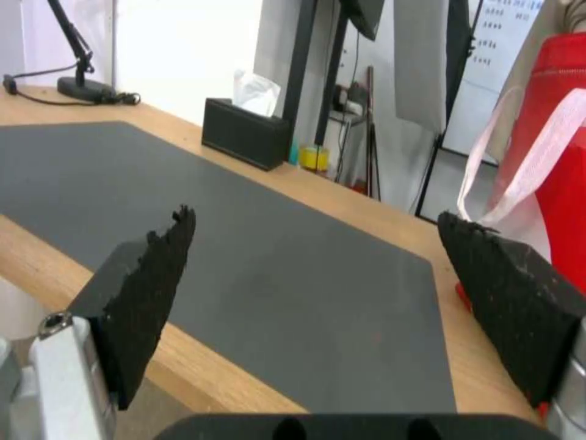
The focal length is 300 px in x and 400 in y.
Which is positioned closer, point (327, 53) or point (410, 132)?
point (327, 53)

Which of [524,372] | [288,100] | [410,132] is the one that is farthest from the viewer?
[410,132]

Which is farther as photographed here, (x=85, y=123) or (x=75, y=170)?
(x=85, y=123)

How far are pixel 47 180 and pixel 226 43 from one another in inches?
23.55

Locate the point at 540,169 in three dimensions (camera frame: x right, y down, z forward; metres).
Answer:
(0.226, -0.035, 0.269)

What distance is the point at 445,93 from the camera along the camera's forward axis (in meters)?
1.57

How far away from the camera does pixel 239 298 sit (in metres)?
0.35

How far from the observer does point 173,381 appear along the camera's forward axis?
0.878 feet

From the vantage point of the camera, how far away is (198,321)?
0.31 metres

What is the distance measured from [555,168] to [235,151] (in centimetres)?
66.1

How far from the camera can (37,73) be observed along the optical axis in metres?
1.11

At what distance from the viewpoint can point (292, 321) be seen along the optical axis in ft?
1.14

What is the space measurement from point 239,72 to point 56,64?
33.49 inches

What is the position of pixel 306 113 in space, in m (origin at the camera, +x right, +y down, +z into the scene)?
(0.062, -0.366, 1.362)

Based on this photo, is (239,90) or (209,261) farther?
(239,90)

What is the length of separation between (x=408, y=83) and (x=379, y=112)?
1257 millimetres

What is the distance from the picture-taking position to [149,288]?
0.294 ft

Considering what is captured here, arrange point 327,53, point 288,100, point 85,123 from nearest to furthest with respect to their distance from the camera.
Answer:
point 85,123, point 288,100, point 327,53

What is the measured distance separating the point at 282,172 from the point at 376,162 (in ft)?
8.26

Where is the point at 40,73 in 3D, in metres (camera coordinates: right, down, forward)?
(-0.937, -0.408, 1.098)

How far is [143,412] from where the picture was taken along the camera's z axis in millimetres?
1142

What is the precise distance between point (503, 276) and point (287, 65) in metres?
1.07

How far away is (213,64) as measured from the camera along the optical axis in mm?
937
